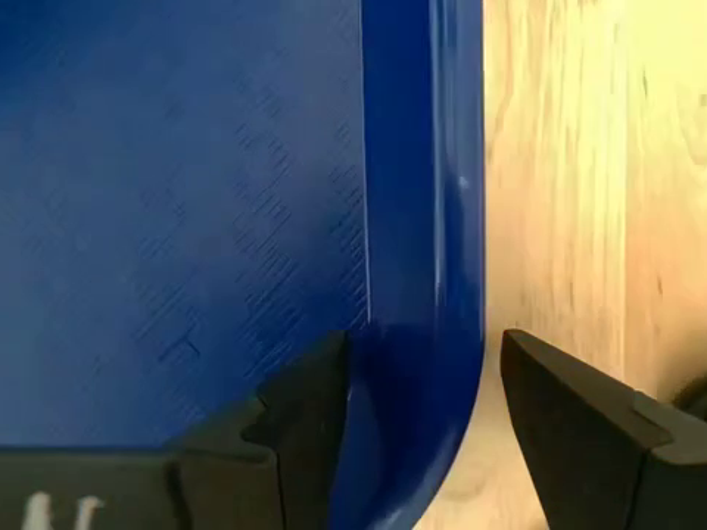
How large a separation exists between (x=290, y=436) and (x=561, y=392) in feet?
0.14

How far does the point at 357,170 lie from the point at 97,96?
2.12 inches

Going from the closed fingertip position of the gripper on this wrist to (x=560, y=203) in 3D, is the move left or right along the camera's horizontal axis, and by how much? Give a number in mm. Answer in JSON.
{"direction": "right", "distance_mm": 29}

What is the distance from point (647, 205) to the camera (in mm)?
101

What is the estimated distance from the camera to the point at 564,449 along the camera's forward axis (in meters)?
0.07

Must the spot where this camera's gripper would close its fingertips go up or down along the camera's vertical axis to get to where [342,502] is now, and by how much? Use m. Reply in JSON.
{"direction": "down", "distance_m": 0.034}

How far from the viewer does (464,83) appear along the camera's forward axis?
0.302 feet

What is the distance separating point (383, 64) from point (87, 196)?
0.07 meters

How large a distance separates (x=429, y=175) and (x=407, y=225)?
0.43 inches

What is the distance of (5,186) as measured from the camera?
0.10 meters

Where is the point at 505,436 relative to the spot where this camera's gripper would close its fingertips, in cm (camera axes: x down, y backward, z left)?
(2.1, 0.0, -2.0)

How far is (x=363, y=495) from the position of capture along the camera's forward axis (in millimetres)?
107

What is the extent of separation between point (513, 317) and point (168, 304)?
0.07 m

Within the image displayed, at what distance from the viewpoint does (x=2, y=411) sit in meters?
0.10

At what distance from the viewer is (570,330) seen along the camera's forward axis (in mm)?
105

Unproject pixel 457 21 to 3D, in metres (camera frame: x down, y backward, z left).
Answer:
(-0.046, -0.089, -0.020)

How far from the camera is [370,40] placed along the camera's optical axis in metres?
0.10

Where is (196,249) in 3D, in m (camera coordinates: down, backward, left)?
(-0.003, -0.101, 0.033)

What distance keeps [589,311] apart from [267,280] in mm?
72

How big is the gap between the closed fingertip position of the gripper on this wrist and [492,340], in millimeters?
16

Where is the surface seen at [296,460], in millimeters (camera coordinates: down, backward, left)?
(27, -66, 8)

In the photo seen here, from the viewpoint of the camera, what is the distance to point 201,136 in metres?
0.10
